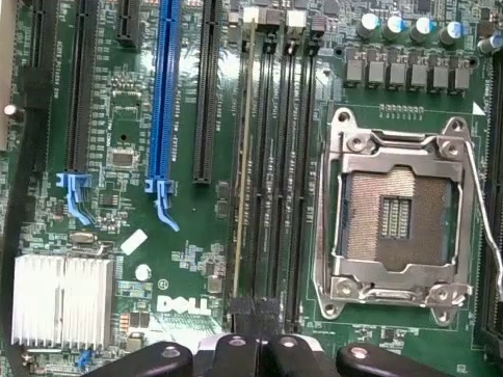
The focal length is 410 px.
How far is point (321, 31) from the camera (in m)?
0.18
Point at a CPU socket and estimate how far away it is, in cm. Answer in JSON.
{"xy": [394, 189], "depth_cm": 19.9}
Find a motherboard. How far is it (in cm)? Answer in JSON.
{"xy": [261, 133], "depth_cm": 20.0}
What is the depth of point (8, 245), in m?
0.19
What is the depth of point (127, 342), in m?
0.20
